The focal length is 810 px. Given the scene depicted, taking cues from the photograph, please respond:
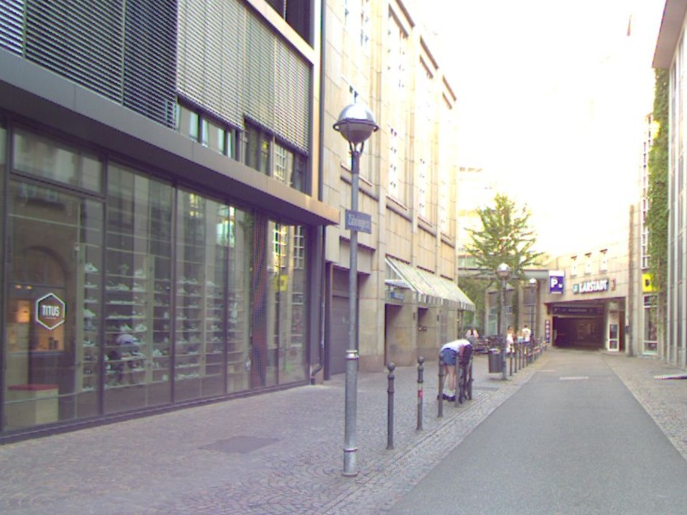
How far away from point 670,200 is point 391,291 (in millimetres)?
11418

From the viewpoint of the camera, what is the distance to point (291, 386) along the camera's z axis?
17.5 m

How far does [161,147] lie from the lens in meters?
12.3

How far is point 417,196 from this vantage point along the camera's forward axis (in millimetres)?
35151

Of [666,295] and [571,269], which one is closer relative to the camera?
[666,295]

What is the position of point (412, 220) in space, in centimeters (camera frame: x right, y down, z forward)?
(280, -139, 3264)

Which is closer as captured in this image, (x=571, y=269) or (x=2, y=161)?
(x=2, y=161)

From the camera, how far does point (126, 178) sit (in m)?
13.0

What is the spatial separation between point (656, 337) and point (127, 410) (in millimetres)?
31598

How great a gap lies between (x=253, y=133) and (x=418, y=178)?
19.0 metres

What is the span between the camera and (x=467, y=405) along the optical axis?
14803mm

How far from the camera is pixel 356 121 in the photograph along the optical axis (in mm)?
8668

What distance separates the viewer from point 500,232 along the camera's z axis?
43946 millimetres

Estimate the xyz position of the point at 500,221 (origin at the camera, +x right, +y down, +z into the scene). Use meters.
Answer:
(8.42, -1.79, 43.39)

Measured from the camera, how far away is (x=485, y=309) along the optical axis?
74063 millimetres

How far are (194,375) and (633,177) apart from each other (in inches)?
1335

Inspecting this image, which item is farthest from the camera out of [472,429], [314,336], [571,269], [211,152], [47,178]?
[571,269]

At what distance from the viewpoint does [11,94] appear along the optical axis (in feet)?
31.0

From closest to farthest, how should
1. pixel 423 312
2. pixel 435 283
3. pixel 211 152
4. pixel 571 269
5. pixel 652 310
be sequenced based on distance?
pixel 211 152
pixel 435 283
pixel 423 312
pixel 652 310
pixel 571 269

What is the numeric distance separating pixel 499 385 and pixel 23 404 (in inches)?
503

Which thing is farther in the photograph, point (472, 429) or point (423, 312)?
point (423, 312)

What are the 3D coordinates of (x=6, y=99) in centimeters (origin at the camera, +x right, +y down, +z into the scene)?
(-390, -175, 956)

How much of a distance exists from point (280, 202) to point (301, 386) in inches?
151
